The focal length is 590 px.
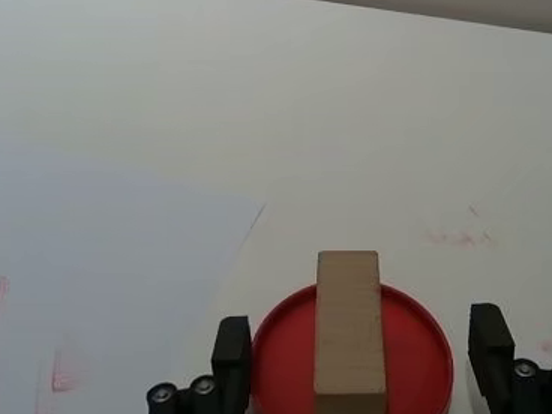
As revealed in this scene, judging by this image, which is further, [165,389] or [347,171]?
[347,171]

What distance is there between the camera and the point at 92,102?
0.309 metres

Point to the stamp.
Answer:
[347,336]

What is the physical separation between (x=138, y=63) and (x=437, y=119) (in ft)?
0.546

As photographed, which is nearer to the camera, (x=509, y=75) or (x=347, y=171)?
(x=347, y=171)

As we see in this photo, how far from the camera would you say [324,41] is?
341 millimetres

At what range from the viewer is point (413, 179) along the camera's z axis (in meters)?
0.257

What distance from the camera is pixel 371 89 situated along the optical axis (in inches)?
12.06

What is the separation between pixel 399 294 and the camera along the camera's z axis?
7.82 inches

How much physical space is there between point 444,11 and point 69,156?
9.30 inches

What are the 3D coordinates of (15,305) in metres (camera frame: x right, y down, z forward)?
(-0.090, 0.034, 0.220)

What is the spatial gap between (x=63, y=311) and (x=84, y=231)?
38 millimetres

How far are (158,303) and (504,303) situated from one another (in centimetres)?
12.4

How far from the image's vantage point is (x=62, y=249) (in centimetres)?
23.8

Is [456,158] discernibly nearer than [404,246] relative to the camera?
No

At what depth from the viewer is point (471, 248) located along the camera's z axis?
0.227m

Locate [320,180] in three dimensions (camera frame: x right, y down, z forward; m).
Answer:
(0.020, -0.012, 0.260)

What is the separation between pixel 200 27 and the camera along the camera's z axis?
35.8 centimetres

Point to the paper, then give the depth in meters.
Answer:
(18, 254), 0.237 meters
